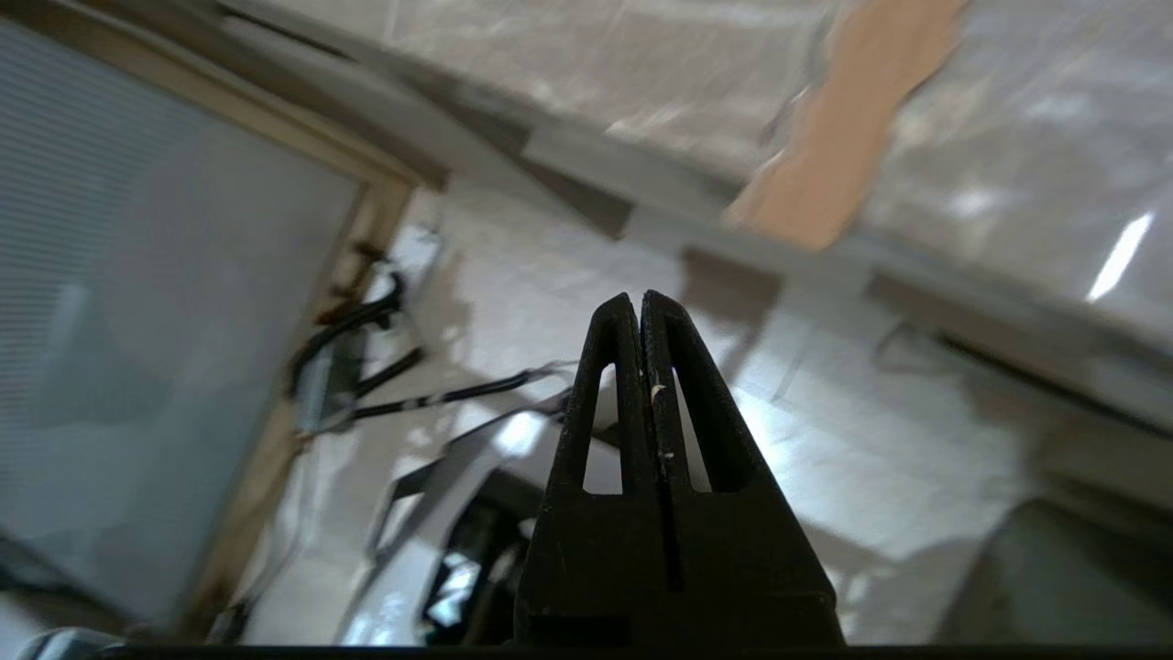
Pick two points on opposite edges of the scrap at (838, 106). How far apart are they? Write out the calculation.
Real size ≈ 2.6 cm
Endpoints: (807, 88), (890, 136)
Size in the image = √((890 − 807)² + (136 − 88)²) = 96 px
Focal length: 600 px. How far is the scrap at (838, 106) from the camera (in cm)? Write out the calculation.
Distance from the camera = focal length × real size / size in the image = 600 × 2.6 / 96 = 16.2 cm
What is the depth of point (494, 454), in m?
0.875
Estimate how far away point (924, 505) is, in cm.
91.5
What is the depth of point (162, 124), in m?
0.798
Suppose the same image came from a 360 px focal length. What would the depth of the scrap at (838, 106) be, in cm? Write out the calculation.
Distance from the camera = focal length × real size / size in the image = 360 × 2.6 / 96 = 9.8 cm
